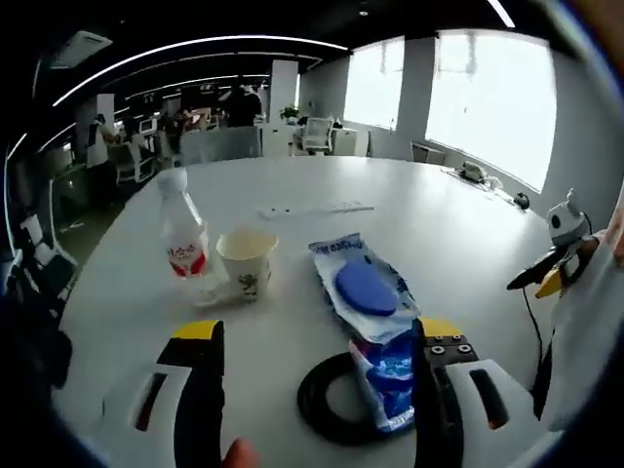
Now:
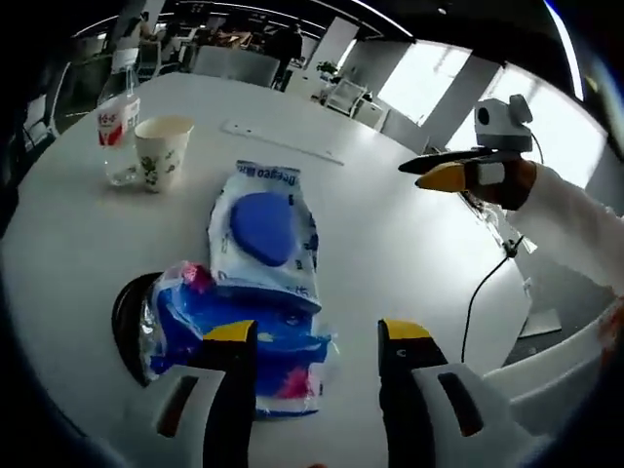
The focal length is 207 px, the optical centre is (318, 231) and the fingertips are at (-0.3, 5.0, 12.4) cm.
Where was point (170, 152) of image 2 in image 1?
[267, 264]
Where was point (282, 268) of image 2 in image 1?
[396, 313]
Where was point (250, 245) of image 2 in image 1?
[369, 308]
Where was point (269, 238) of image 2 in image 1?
[377, 296]
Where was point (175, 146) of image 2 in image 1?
[268, 258]
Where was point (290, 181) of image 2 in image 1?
[358, 245]
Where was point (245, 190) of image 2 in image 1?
[334, 268]
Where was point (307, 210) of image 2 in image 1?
[385, 262]
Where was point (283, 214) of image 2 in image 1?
[371, 274]
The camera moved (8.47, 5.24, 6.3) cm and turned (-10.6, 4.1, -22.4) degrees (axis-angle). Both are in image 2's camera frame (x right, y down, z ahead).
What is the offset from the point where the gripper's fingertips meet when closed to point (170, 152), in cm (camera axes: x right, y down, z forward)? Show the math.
Match in image 1: (267, 264)
Lens distortion: too large to triangulate
Depth: about 16.9 cm
Right of the camera: about -16.0 cm
Down from the camera: about -8.6 cm
From the fingertips = (right, down, depth) - fingertips = (-16.0, -8.6, 16.9) - (-0.3, 5.0, 12.4) = (-15.7, -13.6, 4.5) cm
Would the fingertips close on that exact spot? no
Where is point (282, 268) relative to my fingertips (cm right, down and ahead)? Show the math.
Match in image 1: (396, 313)
Lens distortion: too large to triangulate
Depth: about 20.8 cm
Right of the camera = (x - centre x) * depth / focal length = (282 - 318) * 20.8 / 207 = -3.6 cm
Down from the camera = (y - centre y) * depth / focal length = (268 - 231) * 20.8 / 207 = 3.7 cm
From the fingertips = (right, down, depth) - fingertips = (-3.6, 3.7, 20.8) - (-0.3, 5.0, 12.4) = (-3.3, -1.3, 8.4) cm
Would the fingertips close on that exact spot? no
